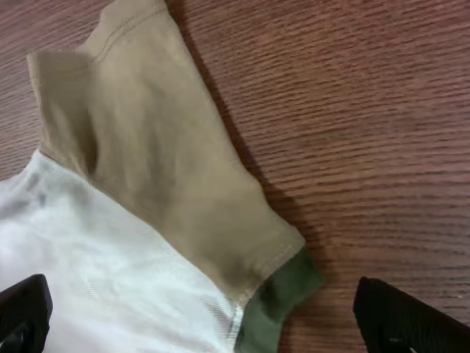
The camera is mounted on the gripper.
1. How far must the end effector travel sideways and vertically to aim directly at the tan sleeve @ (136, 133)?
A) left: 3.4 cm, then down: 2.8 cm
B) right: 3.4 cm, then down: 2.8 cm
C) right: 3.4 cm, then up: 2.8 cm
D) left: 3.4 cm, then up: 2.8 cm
D
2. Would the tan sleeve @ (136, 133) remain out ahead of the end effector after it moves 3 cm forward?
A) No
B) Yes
B
